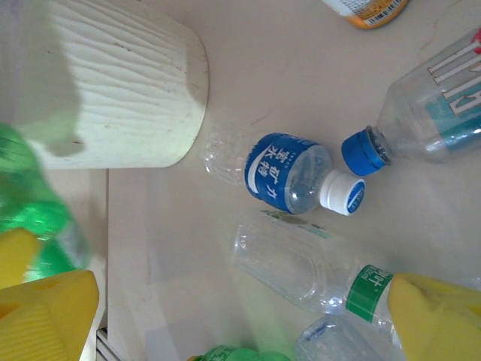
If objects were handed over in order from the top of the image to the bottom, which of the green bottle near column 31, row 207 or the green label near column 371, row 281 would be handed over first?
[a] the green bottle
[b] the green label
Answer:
a
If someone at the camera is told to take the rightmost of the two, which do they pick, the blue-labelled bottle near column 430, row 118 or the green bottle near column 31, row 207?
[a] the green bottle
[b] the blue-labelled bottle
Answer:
b
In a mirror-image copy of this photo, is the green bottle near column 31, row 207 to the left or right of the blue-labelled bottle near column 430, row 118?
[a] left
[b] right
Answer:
b
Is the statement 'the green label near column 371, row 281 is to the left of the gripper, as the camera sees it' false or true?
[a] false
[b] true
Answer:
a
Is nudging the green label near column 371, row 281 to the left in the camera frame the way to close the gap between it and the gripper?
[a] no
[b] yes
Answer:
b
